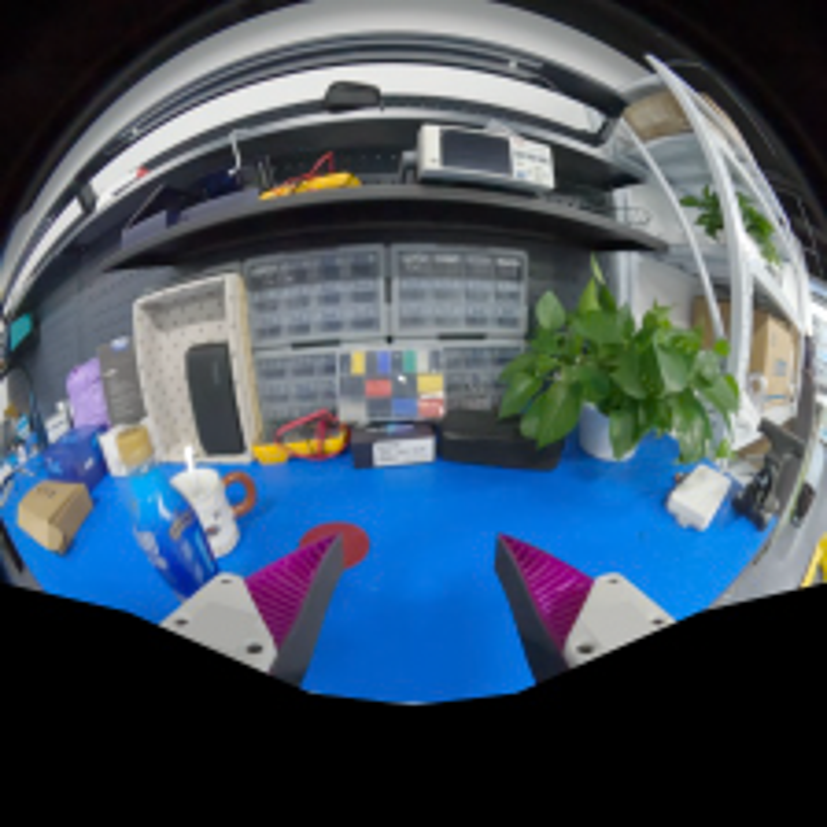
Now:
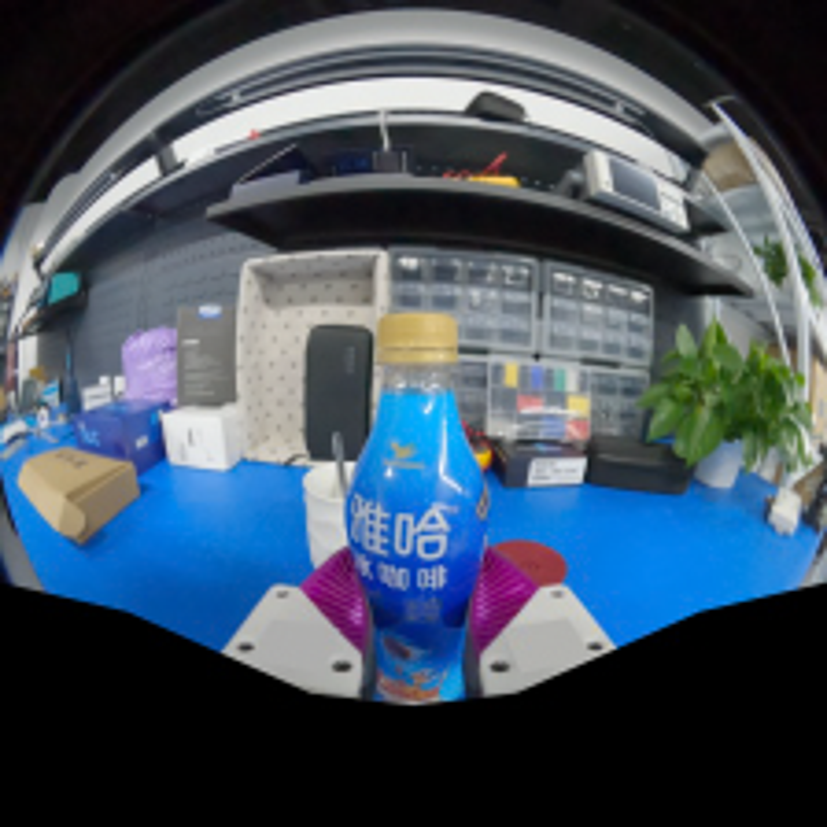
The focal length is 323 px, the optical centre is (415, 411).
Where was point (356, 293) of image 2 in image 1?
[221, 309]
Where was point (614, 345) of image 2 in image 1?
[479, 317]
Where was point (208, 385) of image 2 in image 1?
[128, 405]
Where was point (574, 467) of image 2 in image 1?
[422, 445]
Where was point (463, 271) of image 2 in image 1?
[311, 270]
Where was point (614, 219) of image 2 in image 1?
[450, 195]
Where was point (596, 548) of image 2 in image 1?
[413, 530]
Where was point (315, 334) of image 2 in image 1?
[189, 355]
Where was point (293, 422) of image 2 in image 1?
[194, 424]
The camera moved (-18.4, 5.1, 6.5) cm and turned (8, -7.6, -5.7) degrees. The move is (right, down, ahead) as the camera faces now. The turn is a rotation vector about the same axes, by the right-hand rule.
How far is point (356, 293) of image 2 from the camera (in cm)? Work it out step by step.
In image 1: (221, 309)
Lens distortion: too large to triangulate
Depth by eye ≈ 53.4 cm
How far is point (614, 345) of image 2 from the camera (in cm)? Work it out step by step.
In image 1: (479, 317)
Lens distortion: too large to triangulate
Depth by eye ≈ 56.2 cm
